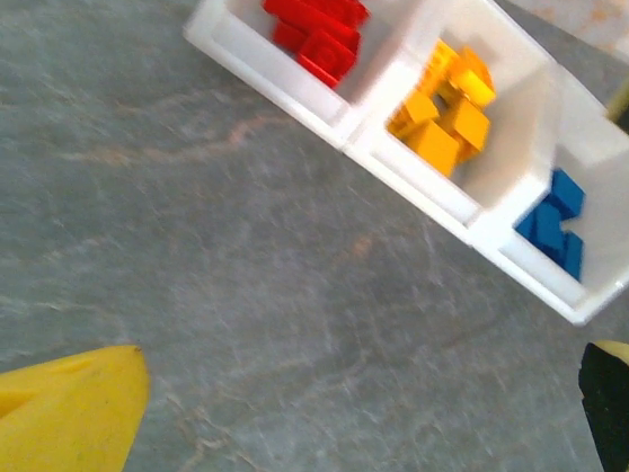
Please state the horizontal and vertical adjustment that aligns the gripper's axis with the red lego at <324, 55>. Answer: Roughly 2.6 centimetres left and 3.2 centimetres up.
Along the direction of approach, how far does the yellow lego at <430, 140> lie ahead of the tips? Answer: 25.2 centimetres in the pointing direction.
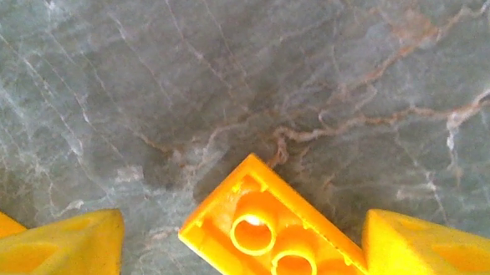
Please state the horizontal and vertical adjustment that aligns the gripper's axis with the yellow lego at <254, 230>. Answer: Roughly 0.3 centimetres right and 0.5 centimetres down.
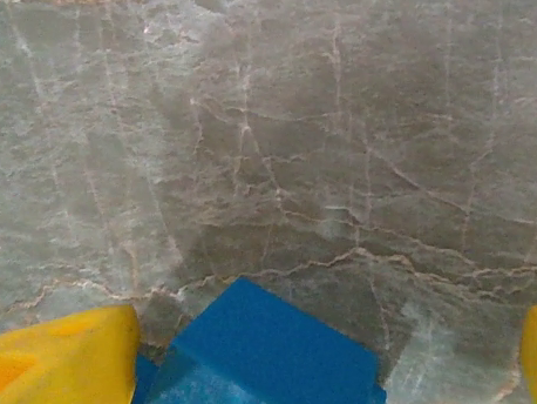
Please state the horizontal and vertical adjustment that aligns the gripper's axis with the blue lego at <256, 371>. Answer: Roughly 1.4 centimetres left and 0.1 centimetres down.
